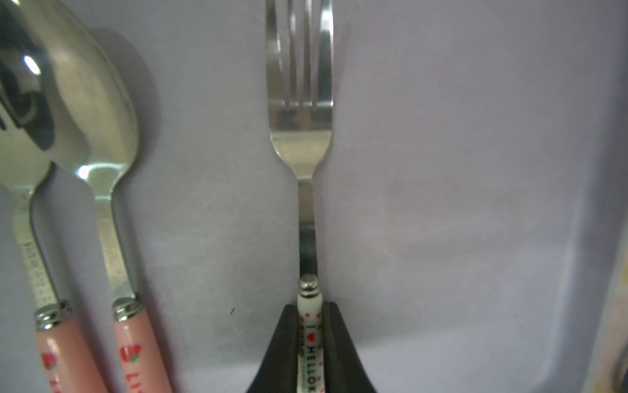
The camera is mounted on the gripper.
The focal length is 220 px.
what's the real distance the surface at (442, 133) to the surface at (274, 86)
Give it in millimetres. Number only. 65
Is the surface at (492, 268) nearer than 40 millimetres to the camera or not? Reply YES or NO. NO
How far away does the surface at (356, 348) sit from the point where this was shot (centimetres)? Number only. 10.1
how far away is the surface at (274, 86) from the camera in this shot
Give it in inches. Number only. 3.0
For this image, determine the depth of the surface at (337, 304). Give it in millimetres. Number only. 96
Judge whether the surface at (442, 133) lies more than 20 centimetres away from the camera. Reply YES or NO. NO
